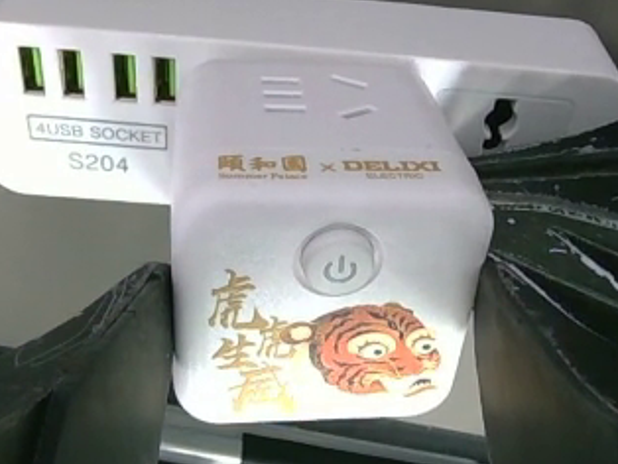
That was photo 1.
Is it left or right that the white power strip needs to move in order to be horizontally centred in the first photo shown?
right
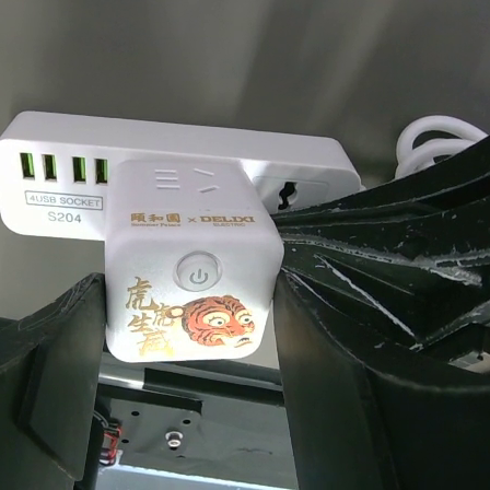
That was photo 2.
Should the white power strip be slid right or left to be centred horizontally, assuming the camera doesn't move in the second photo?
right
